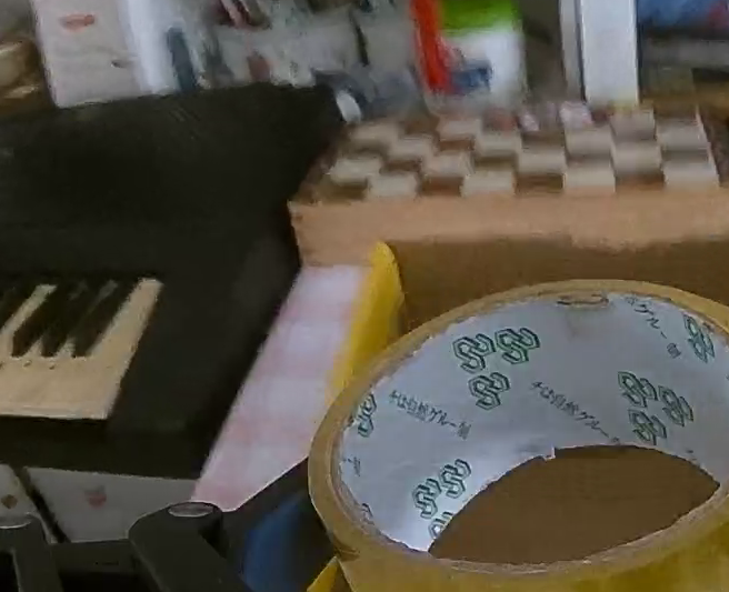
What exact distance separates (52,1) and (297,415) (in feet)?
1.845

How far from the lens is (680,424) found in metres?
0.137

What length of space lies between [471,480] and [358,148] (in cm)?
45.8

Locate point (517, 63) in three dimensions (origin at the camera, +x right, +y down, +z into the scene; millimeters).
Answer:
(122, -193, 663)

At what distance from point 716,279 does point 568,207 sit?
0.625 ft

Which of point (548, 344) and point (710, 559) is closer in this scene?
point (710, 559)

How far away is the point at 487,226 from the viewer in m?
0.495

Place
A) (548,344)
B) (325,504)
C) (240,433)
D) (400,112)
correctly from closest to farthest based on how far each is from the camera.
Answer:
(325,504)
(548,344)
(240,433)
(400,112)

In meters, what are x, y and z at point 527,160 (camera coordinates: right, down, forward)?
(0.103, -0.087, 0.520)

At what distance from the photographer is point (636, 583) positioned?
9.0 centimetres

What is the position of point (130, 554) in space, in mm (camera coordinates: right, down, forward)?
(-30, 32, 97)

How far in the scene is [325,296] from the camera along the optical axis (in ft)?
1.684

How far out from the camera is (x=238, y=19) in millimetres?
769

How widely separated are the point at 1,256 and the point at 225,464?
0.293m

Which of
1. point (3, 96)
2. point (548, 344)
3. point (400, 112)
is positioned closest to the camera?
point (548, 344)

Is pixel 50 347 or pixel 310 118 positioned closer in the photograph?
pixel 50 347

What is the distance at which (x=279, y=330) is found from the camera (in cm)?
49.3

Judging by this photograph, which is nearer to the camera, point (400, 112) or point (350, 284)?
point (350, 284)

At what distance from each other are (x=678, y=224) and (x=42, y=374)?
1.291ft

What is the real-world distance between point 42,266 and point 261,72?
0.308 m

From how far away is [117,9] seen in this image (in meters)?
0.733

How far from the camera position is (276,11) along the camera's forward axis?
75.5 centimetres

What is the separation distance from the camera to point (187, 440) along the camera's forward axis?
424 millimetres
